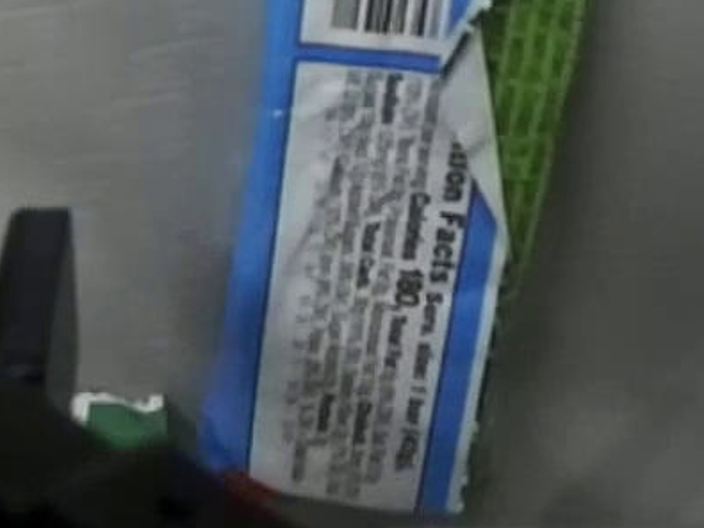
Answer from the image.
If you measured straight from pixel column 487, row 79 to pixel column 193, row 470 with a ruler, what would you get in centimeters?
9.2 cm
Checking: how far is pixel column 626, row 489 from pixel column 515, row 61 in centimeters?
8.3 cm
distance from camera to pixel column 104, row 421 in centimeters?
21.2 cm
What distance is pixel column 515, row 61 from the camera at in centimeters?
17.5 cm
